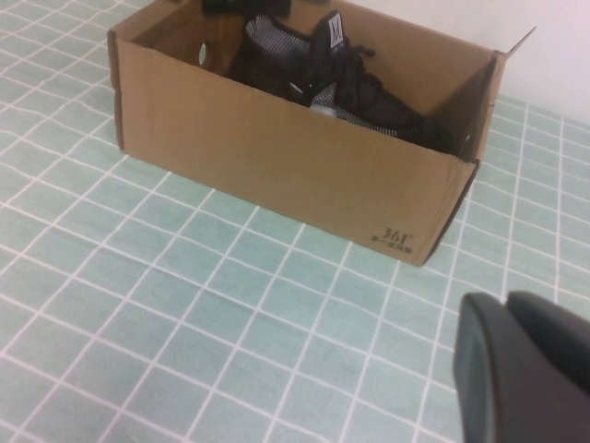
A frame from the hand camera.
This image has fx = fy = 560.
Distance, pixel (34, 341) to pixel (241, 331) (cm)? approximately 14.8 centimetres
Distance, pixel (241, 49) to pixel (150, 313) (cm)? approximately 31.5 centimetres
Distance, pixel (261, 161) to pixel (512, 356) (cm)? approximately 41.7 centimetres
